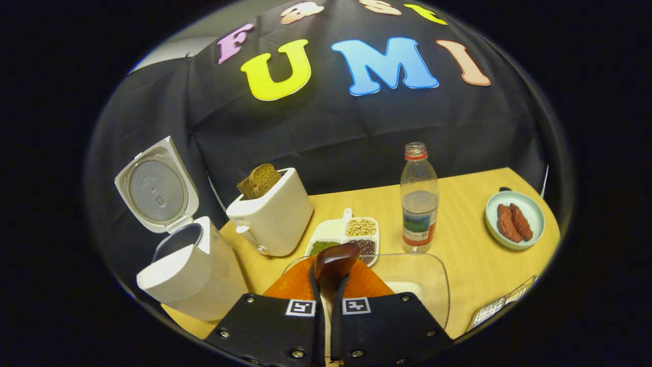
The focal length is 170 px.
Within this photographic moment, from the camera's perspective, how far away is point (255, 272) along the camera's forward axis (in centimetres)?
31.1

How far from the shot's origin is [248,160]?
669mm

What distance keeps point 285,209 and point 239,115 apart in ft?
1.806

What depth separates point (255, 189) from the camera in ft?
1.050

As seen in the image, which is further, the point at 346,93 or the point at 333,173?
the point at 333,173

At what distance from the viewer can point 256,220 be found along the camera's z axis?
27.9 cm

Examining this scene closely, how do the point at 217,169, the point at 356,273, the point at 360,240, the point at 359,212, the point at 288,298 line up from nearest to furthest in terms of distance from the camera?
the point at 288,298 < the point at 356,273 < the point at 360,240 < the point at 359,212 < the point at 217,169

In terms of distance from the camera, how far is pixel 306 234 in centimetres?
40.4

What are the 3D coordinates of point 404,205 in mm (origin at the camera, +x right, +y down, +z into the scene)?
(117, 33, 226)

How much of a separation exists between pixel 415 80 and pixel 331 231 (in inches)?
24.04

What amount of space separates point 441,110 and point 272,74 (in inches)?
25.47

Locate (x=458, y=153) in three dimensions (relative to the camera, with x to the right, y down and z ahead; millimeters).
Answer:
(488, -138, 449)

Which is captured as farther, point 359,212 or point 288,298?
point 359,212

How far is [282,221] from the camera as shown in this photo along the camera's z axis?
1.077ft

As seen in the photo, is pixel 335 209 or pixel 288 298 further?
pixel 335 209

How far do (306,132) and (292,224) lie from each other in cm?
38.2

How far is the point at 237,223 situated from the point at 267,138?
440 millimetres

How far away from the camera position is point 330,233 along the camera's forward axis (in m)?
0.377

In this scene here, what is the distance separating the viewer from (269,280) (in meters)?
0.284

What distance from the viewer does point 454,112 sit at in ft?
1.276

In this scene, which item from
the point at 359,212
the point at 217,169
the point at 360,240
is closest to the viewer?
the point at 360,240

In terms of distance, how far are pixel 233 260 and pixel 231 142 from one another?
593mm

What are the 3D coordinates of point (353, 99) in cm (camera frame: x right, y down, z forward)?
(8.8, -33.3, 47.7)
